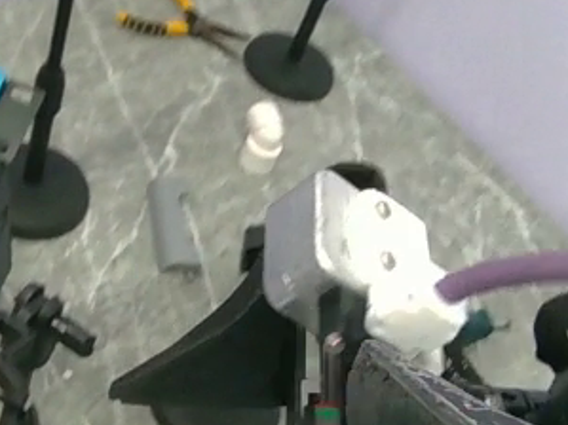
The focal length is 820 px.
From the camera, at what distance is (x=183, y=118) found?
2.868 ft

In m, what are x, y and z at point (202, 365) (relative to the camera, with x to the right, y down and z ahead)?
(-0.036, 0.065, 0.346)

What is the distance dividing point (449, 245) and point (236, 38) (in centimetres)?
34.6

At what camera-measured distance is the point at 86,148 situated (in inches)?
31.29

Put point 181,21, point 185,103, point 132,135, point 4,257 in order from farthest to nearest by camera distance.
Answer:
point 181,21
point 185,103
point 132,135
point 4,257

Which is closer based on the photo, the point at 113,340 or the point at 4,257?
the point at 4,257

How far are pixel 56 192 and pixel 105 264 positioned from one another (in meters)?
0.08

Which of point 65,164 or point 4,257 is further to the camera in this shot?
point 65,164

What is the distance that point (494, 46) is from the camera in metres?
1.02

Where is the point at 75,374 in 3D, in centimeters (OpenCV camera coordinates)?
(-16.7, 13.0, 63.4)

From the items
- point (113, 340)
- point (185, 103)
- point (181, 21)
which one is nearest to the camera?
point (113, 340)

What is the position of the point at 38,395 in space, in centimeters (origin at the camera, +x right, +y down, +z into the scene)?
(-19.0, 14.2, 61.0)

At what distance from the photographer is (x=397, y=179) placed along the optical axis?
0.93 m

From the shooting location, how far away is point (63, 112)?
0.82m

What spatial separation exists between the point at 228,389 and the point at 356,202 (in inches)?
5.94

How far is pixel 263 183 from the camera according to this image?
2.800 feet

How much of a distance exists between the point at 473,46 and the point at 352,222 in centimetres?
85.7

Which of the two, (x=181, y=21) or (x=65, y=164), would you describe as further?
(x=181, y=21)

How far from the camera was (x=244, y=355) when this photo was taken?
339 millimetres

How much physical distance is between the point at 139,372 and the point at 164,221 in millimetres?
403

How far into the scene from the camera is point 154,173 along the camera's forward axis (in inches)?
31.78

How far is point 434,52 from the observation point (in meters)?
1.08

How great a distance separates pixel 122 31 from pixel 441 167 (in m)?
0.39
